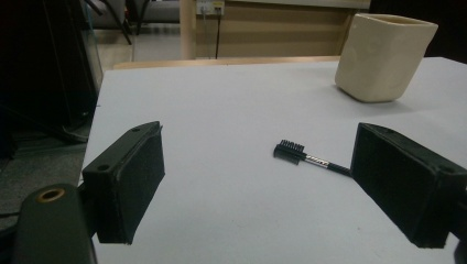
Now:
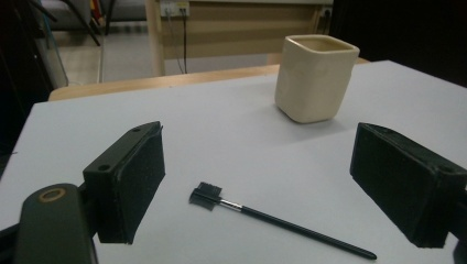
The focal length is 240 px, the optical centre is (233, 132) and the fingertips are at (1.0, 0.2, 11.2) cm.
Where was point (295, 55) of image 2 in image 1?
[368, 30]
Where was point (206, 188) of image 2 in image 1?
[289, 145]
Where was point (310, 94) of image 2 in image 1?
[381, 70]
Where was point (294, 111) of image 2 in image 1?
[359, 90]
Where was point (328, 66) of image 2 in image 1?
[406, 40]
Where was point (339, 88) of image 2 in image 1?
[411, 66]
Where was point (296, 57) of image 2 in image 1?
[369, 32]
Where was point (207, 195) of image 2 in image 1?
[291, 150]
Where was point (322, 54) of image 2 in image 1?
[402, 26]
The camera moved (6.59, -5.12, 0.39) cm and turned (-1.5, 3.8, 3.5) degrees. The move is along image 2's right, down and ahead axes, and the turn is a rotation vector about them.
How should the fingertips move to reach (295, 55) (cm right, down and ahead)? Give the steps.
In image 1: (368, 30)
Lens distortion: small
Without the rotation = (368, 30) rotated by (1.5, -3.8, -3.5) degrees = (343, 19)
Parallax in x = 343 - 295 = 48 px
Pixels from centre = 343 - 233 = 110 px
Depth = (focal length * move right - pixels from centre * move ahead) / parallax = (240 * 6.59 - 110 * 0.39) / 48 = (1581.6 - 42.9) / 48 = 1538.7 / 48 = 32.1 cm
Right of the camera = (x - centre x) * depth / focal length = (295 - 233) * 32.1 / 240 = 8.3 cm
Down from the camera = (y - centre y) * depth / focal length = (55 - 132) * 32.1 / 240 = -10.3 cm
From the fingertips = (right, down, depth) - fingertips = (8.3, -10.3, 32.1) - (1.0, 0.2, 11.2) = (7.3, -10.5, 20.9) cm
Would the fingertips close on that exact spot? no
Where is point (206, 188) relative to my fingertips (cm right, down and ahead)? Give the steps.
In image 1: (289, 145)
Lens distortion: small
Without the rotation = (289, 145) rotated by (1.5, -3.8, -3.5) degrees = (273, 136)
Parallax in x = 273 - 206 = 67 px
Pixels from centre = 273 - 233 = 40 px
Depth = (focal length * move right - pixels from centre * move ahead) / parallax = (240 * 6.59 - 40 * 0.39) / 67 = (1581.6 - 15.6) / 67 = 1566 / 67 = 23.4 cm
Right of the camera = (x - centre x) * depth / focal length = (206 - 233) * 23.4 / 240 = -2.6 cm
Down from the camera = (y - centre y) * depth / focal length = (188 - 132) * 23.4 / 240 = 5.5 cm
From the fingertips = (right, down, depth) - fingertips = (-2.6, 5.5, 23.4) - (1.0, 0.2, 11.2) = (-3.6, 5.3, 12.2) cm
Would the fingertips close on that exact spot? no
